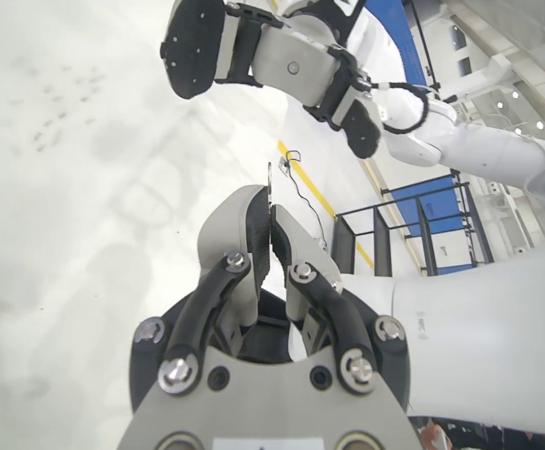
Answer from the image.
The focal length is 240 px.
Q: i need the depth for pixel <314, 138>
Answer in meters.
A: The camera is 2.231 meters from pixel <314, 138>.
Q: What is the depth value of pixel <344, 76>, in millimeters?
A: Estimated at 157 millimeters.
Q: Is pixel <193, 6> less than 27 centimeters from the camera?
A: yes
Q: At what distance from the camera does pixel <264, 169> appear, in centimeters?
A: Around 45.8 centimeters.
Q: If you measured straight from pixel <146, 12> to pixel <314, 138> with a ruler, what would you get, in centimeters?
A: Looks like 209.1 centimeters.
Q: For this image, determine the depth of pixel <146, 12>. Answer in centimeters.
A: Looks like 28.7 centimeters.
